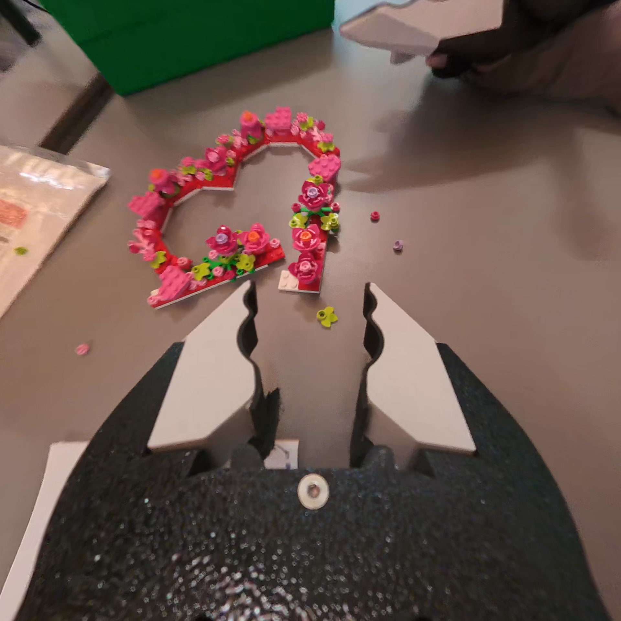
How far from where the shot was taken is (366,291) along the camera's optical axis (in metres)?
0.134

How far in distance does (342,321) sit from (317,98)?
0.243 m

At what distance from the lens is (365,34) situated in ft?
0.562

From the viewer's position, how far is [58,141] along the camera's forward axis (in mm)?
291

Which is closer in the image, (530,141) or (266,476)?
(266,476)

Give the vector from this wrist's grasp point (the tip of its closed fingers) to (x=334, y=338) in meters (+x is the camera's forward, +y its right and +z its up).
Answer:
(0.035, 0.017, -0.035)

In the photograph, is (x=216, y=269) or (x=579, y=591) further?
(x=216, y=269)

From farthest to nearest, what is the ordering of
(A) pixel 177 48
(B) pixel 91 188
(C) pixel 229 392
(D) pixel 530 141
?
(A) pixel 177 48 → (B) pixel 91 188 → (D) pixel 530 141 → (C) pixel 229 392

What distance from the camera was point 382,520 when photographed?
1.81 inches

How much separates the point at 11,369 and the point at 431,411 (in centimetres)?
30.0

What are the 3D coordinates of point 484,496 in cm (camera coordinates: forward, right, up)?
(5.3, 3.5, -3.8)

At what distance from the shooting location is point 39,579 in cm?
4.2

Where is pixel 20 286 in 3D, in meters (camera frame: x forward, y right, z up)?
(0.228, -0.254, 0.021)

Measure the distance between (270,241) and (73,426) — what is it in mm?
197

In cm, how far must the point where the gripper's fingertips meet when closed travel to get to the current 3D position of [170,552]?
12.5

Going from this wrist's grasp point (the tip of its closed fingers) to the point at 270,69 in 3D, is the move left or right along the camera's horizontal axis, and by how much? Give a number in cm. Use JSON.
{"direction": "left", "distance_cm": 4.6}

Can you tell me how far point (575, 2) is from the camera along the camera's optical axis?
16.3 cm

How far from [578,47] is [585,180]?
103 millimetres

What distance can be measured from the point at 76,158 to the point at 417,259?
1.163 feet

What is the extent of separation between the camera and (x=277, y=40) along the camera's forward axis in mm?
300

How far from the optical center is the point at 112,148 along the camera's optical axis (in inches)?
10.92

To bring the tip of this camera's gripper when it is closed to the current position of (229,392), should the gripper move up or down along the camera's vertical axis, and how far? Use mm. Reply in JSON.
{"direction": "down", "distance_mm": 38}

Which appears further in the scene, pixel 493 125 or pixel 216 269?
pixel 493 125

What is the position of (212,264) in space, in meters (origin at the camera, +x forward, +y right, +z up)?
(0.207, -0.078, 0.037)

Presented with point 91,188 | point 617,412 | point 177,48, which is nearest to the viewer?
point 617,412

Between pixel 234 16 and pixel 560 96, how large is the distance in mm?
326

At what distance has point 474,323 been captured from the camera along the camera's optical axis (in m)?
0.181
